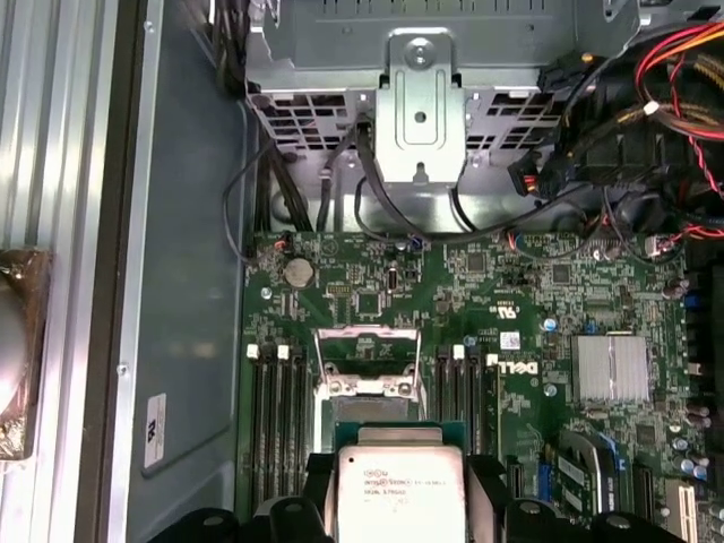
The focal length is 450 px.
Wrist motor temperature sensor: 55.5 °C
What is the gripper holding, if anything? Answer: A computer processor (CPU)
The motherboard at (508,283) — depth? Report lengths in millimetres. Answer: 308 millimetres
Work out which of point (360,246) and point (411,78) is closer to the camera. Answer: point (411,78)
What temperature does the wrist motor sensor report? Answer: 55.5 °C
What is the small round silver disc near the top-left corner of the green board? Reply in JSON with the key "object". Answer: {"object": "coin cell battery"}
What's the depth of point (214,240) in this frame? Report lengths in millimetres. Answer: 267 millimetres
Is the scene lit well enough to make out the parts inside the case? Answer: Yes, the scene is bright enough to make out most parts, though the metal at the left edge is glaring.
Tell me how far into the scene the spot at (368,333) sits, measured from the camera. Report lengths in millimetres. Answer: 285 millimetres
